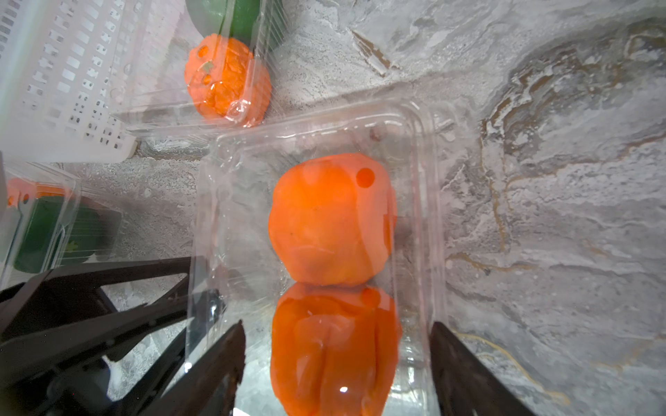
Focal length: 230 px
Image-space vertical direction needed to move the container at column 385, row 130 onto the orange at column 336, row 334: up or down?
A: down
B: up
A: down
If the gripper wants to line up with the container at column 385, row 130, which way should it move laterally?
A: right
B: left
A: right
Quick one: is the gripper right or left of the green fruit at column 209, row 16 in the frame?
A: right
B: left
A: right
